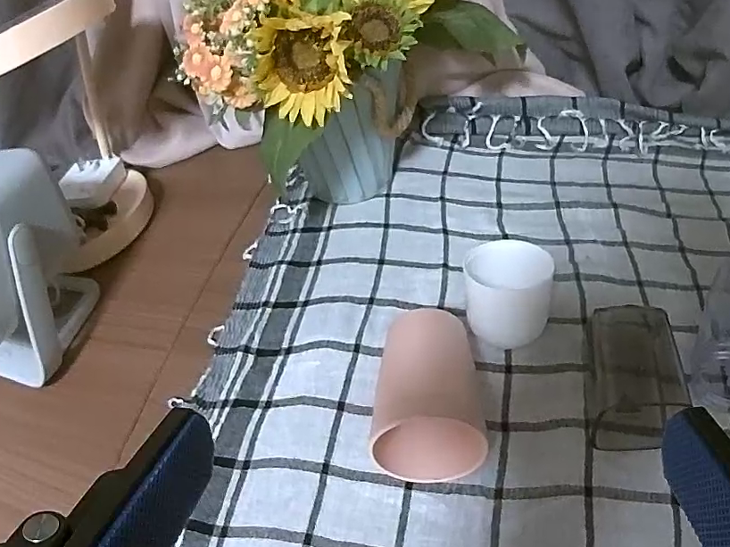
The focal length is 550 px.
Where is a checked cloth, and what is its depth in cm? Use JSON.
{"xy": [534, 543], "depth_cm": 30.4}
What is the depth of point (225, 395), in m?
0.399
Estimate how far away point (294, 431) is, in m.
0.375
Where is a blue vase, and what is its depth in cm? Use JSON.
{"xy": [352, 153], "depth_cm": 53.5}
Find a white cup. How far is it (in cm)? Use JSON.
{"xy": [509, 292], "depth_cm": 38.0}
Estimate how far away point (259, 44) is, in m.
0.385
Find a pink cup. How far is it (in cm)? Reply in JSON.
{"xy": [428, 396], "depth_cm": 31.7}
